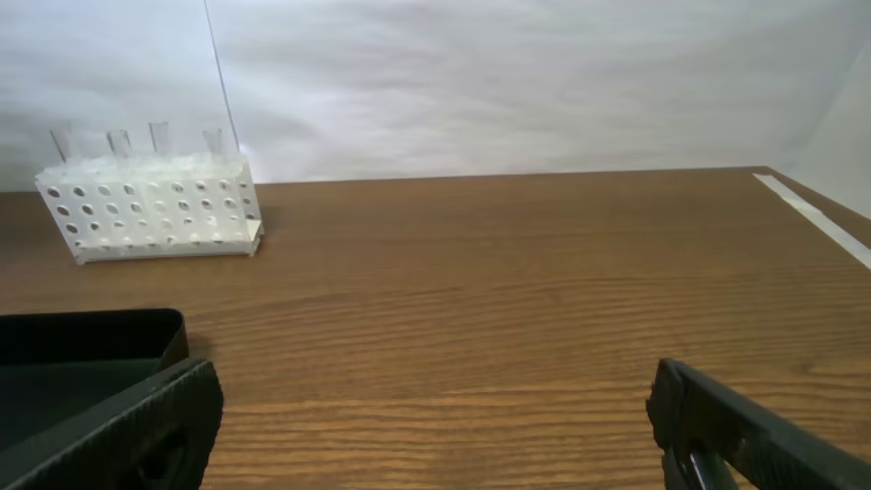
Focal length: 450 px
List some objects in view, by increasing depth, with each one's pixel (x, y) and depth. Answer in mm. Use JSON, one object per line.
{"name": "white test tube rack", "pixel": [124, 206], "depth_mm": 415}
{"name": "clear test tube", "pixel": [158, 131], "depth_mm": 555}
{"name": "clear test tube", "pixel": [61, 139], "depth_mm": 557}
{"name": "clear test tube", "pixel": [119, 140], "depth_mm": 559}
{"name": "clear test tube", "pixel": [212, 138], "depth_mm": 560}

